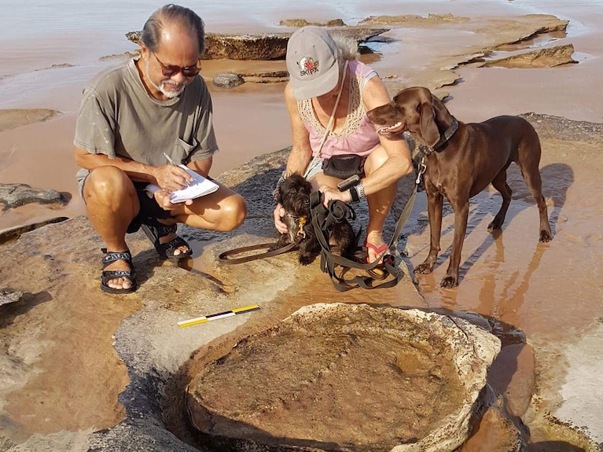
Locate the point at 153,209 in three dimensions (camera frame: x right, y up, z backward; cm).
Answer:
(-92, 10, -367)

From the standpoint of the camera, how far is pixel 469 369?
2526 mm

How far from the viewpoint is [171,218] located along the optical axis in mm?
3798

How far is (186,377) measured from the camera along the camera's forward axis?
2.82 m

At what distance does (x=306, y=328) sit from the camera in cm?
297

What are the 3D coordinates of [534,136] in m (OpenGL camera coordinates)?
(1.74, 0.67, -4.40)

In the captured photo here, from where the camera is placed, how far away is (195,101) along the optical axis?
11.6 feet

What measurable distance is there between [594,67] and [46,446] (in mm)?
10512

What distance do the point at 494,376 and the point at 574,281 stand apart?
1.25 m

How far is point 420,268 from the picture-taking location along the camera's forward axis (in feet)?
13.0

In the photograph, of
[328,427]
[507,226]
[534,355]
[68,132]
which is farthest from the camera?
[68,132]

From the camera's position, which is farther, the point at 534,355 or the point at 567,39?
the point at 567,39

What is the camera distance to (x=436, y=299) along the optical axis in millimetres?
3665

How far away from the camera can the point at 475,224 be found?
4700mm

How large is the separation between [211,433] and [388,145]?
2.01m

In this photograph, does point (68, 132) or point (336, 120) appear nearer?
point (336, 120)

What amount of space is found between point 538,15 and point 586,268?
14554 millimetres

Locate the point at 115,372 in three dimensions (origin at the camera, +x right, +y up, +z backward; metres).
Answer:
(-0.87, -0.69, -2.75)

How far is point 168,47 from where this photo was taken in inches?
116

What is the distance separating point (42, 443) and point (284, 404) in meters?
0.97

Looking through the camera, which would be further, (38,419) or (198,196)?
(198,196)

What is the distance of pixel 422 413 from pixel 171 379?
46.1 inches

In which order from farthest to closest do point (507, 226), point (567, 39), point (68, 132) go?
point (567, 39) > point (68, 132) > point (507, 226)
